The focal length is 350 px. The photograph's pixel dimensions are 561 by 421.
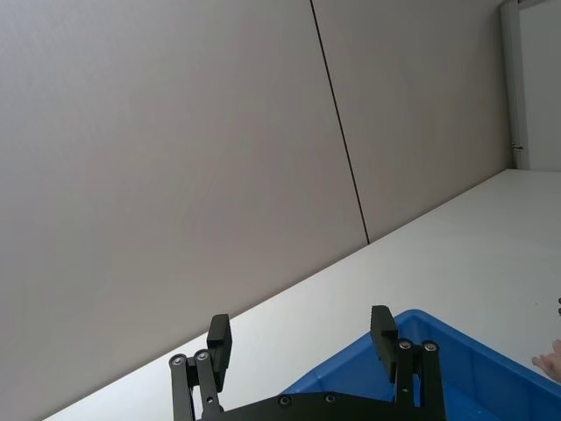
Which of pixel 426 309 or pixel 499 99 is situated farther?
pixel 499 99

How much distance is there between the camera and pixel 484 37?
2.272ft

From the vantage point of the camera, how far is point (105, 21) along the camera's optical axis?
0.417 meters

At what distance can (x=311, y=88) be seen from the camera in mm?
555

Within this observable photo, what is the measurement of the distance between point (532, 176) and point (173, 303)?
745 mm

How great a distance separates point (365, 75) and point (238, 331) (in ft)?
1.537

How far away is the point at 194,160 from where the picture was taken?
486 mm

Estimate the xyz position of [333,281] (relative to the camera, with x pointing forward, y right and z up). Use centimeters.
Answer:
(56.6, 8.4, -12.5)

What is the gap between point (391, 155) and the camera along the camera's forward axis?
0.647 meters

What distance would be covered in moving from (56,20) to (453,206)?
2.350 feet

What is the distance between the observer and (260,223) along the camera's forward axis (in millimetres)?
547

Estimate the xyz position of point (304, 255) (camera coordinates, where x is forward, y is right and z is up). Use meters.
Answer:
(0.595, 0.039, -0.086)

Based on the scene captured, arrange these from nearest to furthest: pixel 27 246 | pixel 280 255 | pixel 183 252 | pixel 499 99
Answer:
pixel 27 246
pixel 183 252
pixel 280 255
pixel 499 99

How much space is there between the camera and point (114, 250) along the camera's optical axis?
1.477 feet

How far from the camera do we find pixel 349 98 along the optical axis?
589 millimetres

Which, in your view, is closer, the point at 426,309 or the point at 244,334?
the point at 426,309

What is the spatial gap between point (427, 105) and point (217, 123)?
0.414m

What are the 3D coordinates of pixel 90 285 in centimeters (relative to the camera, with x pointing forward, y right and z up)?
(44.2, -24.7, -10.3)

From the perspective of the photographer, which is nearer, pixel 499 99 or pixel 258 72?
pixel 258 72

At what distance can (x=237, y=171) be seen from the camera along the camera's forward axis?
518mm

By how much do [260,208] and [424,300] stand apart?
26.8cm

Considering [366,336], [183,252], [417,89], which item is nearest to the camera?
[366,336]

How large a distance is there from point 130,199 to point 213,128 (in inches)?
5.88
